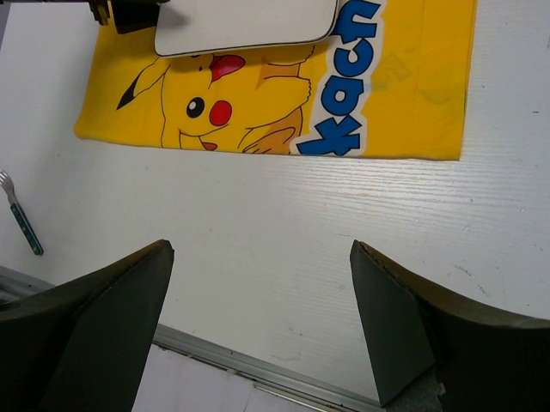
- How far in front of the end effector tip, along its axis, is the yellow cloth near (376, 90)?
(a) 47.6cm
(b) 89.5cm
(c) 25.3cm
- c
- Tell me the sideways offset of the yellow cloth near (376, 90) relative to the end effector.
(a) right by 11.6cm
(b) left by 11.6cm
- a
